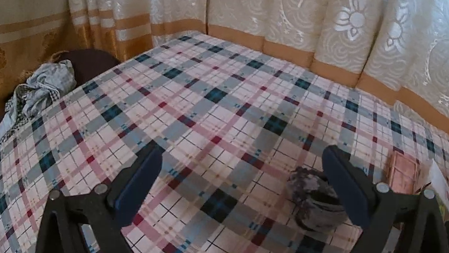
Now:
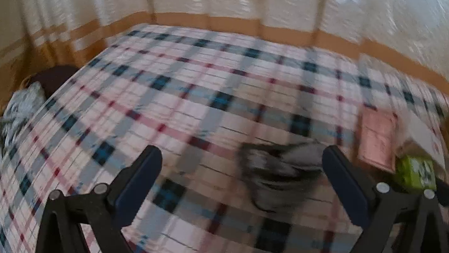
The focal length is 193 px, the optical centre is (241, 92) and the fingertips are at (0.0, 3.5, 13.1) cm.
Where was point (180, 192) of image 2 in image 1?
[231, 204]
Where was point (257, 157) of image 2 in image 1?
[312, 180]
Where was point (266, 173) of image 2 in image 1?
[319, 195]
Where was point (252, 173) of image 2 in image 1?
[306, 194]
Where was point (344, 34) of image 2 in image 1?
[385, 80]
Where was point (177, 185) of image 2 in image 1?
[228, 196]
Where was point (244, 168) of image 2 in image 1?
[298, 189]
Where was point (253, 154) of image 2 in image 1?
[307, 177]
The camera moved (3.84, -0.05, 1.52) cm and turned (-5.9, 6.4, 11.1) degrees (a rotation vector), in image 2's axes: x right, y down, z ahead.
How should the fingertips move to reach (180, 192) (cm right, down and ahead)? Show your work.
Match in image 1: (231, 204)
Lens distortion: too large to triangulate
Estimated depth ≈ 12.8 cm
Right of the camera ≈ -4.7 cm
Down from the camera ≈ 7.6 cm
From the fingertips = (right, down, depth) - fingertips = (-4.7, 7.6, 12.8) - (0.0, 3.5, 13.1) = (-4.7, 4.1, -0.3) cm
Between the fingers? no
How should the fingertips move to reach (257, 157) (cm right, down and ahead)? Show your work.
Match in image 1: (312, 180)
Lens distortion: too large to triangulate
Estimated depth ≈ 12.2 cm
Right of the camera ≈ 1.1 cm
Down from the camera ≈ 4.3 cm
From the fingertips = (right, down, depth) - fingertips = (1.1, 4.3, 12.2) - (0.0, 3.5, 13.1) = (1.1, 0.8, -0.9) cm
Between the fingers? yes
